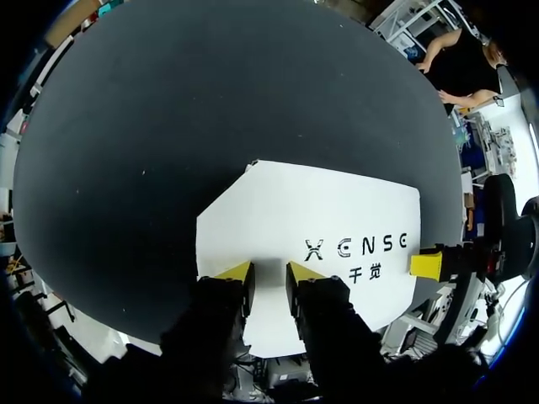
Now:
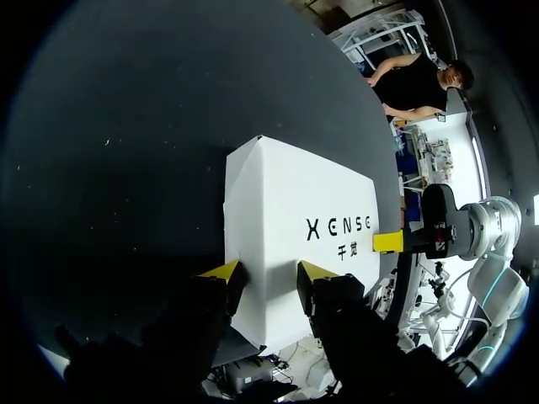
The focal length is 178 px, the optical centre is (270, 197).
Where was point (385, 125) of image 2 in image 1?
[443, 116]
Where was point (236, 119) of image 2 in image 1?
[249, 142]
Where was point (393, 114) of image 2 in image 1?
[453, 102]
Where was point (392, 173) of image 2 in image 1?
[452, 173]
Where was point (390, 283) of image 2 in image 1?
[451, 292]
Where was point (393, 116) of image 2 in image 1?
[453, 104]
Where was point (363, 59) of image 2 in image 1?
[413, 43]
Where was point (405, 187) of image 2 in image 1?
[474, 184]
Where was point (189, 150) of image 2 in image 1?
[206, 177]
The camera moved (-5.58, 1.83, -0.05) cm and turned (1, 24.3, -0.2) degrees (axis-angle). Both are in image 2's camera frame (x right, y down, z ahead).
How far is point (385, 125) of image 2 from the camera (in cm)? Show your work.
In image 1: (443, 116)
Lens distortion: too large to triangulate
Estimated depth: about 52.5 cm
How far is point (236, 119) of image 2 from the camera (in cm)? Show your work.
In image 1: (249, 142)
Lens distortion: too large to triangulate
Estimated depth: about 14.2 cm
